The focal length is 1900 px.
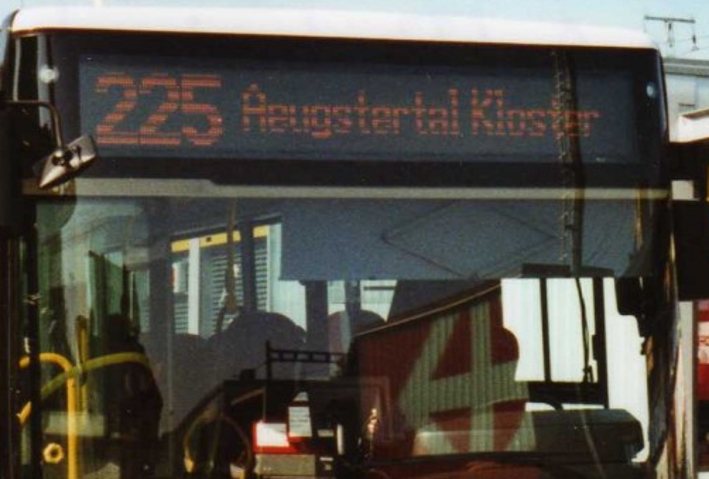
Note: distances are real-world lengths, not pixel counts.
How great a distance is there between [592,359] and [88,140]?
187 centimetres

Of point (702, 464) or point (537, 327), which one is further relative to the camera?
point (702, 464)

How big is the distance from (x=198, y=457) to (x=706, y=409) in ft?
49.0

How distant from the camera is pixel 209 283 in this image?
5.92 meters

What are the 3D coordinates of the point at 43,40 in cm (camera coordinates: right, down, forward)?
(-98, -63, 597)

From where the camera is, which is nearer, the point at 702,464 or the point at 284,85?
the point at 284,85

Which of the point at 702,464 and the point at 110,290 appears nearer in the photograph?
the point at 110,290

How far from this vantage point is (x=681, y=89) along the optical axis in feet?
67.1

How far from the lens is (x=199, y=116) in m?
6.07

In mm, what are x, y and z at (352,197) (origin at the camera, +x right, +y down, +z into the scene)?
(-7, -137, 6161)

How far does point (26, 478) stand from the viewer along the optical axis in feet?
19.2

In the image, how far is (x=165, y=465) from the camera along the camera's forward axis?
5831 mm

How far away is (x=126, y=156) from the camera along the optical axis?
234 inches

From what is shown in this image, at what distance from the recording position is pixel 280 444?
5.96m

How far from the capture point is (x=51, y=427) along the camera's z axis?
229 inches

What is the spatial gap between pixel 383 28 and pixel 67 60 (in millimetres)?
1099

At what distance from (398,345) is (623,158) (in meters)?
1.07

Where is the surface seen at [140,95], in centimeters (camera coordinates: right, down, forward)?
(-68, -46, 601)

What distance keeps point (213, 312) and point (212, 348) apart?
0.11 m

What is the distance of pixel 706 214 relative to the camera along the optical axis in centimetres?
671

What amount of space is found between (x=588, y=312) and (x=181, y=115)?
1.54 meters
